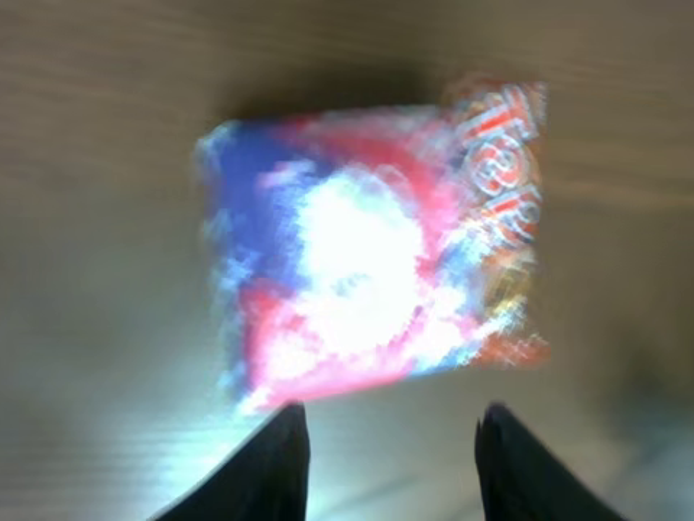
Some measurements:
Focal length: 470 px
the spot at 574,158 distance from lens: 29.9 centimeters.
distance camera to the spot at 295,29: 26.3 centimeters.
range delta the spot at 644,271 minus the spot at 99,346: 5.3 centimeters.
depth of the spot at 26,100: 24.7 centimeters.
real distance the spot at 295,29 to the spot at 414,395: 22.8 centimeters.
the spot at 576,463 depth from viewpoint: 32.4 centimeters.
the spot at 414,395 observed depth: 29.8 centimeters.
